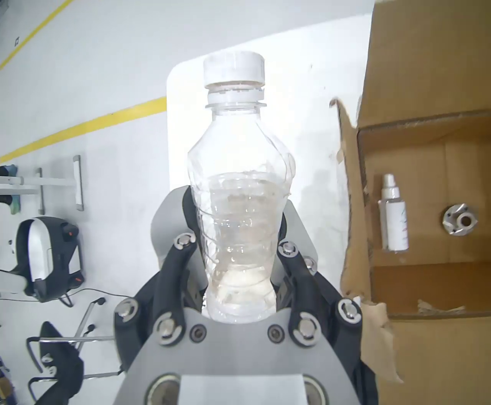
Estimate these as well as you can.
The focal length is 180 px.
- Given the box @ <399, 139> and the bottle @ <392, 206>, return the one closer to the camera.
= box
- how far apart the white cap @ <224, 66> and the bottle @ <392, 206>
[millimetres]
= 359
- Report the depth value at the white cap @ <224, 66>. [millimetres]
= 81
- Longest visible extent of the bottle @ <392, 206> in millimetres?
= 138
